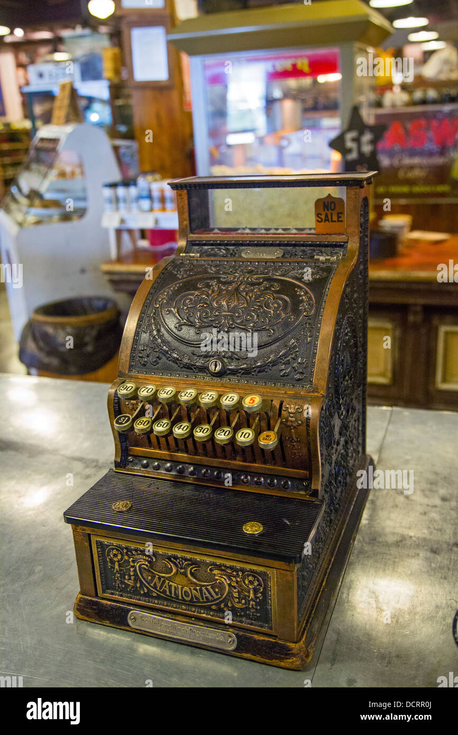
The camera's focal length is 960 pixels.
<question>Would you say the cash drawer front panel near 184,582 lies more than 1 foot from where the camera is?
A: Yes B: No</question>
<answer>A: Yes</answer>
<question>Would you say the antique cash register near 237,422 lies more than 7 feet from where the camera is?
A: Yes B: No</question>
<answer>B: No</answer>
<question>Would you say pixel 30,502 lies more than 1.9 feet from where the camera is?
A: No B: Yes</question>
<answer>B: Yes</answer>
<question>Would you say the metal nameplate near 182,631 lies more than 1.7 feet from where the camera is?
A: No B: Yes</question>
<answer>B: Yes</answer>
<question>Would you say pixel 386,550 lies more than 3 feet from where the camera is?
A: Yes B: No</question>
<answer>A: Yes</answer>
